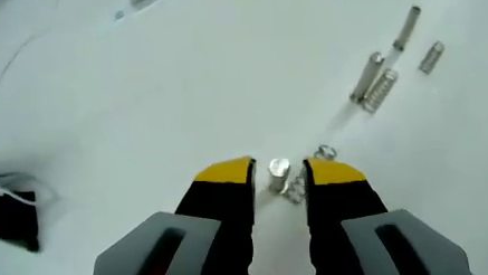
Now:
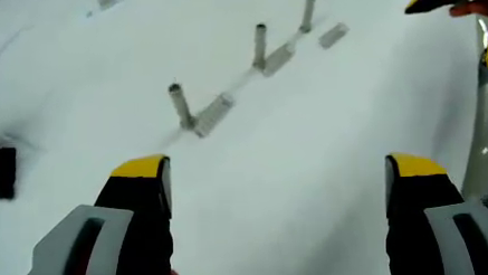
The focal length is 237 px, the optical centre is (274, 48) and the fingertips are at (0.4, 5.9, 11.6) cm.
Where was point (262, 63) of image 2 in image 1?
[364, 95]
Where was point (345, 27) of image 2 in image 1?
[441, 46]
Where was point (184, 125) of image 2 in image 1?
[273, 189]
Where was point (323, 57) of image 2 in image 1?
[425, 86]
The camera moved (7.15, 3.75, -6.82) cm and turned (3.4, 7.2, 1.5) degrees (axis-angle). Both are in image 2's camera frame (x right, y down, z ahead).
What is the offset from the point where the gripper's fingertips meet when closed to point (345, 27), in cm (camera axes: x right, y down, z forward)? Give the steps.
Same point in image 1: (441, 46)
Lens distortion: too large to triangulate
Depth ~ 33.5 cm
Right of the camera ~ 10.5 cm
Down from the camera ~ -3.0 cm
From the fingertips = (right, down, depth) - fingertips = (10.5, -3.0, 33.5) - (0.4, 5.9, 11.6) = (10.1, -8.9, 21.9) cm
Between the fingers? no
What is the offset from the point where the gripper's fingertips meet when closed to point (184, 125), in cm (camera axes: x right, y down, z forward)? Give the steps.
Same point in image 1: (273, 189)
Lens distortion: too large to triangulate
Depth ~ 21.2 cm
Right of the camera ~ -8.7 cm
Down from the camera ~ 7.6 cm
From the fingertips = (right, down, depth) - fingertips = (-8.7, 7.6, 21.2) - (0.4, 5.9, 11.6) = (-9.1, 1.7, 9.6) cm
Between the fingers? no
